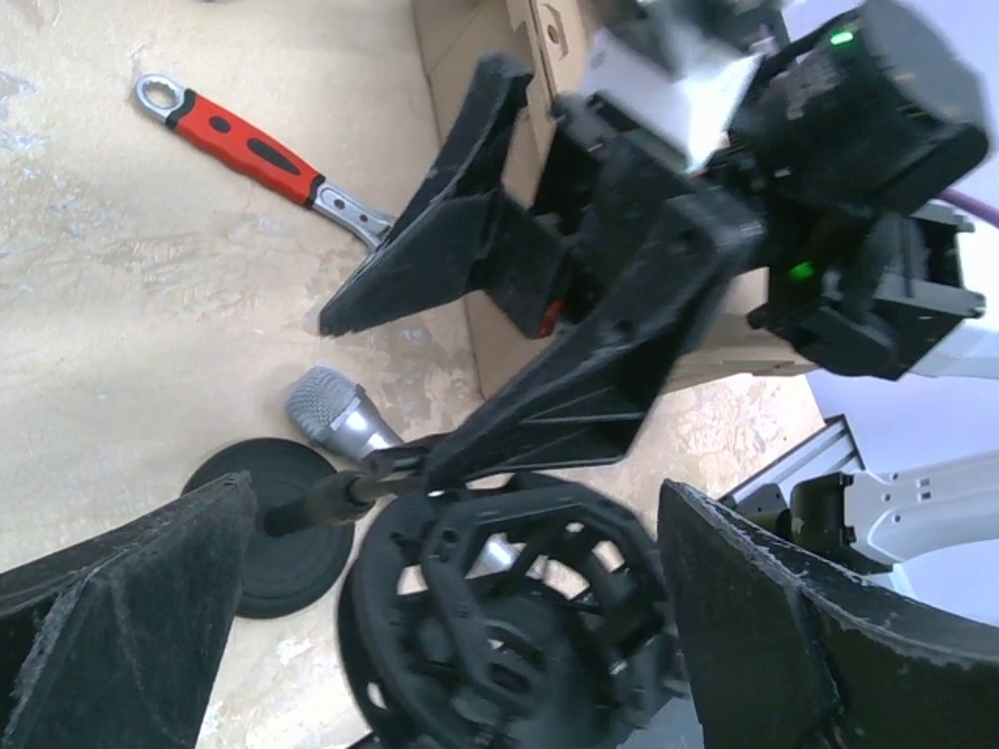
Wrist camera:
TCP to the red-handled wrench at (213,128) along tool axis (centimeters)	35
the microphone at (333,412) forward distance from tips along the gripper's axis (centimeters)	19
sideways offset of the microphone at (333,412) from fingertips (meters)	0.09 left
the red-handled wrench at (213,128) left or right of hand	left
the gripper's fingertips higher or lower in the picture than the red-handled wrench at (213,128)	lower
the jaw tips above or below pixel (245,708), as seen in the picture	above
